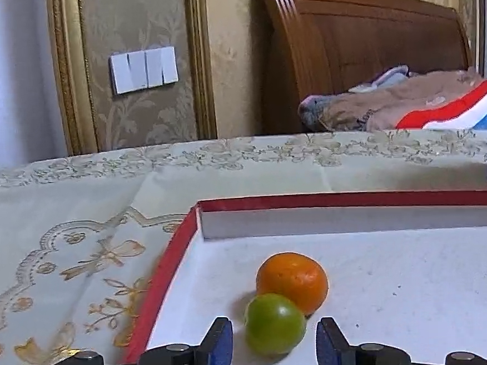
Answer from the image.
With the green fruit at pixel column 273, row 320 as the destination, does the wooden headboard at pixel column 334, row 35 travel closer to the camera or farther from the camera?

Closer.

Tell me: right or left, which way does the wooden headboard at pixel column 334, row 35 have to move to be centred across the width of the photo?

Left.

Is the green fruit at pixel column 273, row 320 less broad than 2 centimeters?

No.

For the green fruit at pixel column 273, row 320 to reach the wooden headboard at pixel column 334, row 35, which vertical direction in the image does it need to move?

Up.

